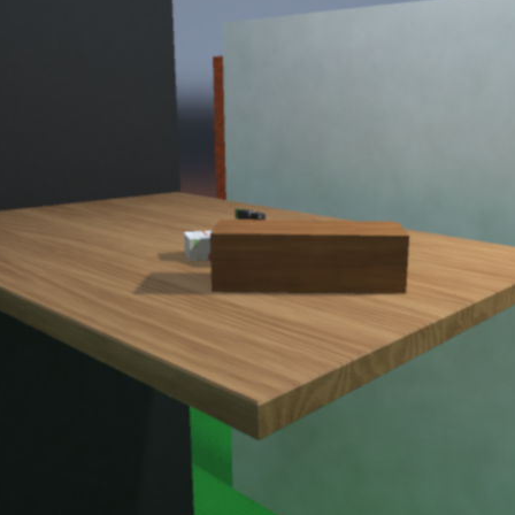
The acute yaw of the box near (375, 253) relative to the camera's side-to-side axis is 4°.
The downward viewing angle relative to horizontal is 14°.
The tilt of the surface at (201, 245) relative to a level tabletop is 90°.
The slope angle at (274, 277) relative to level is 90°.
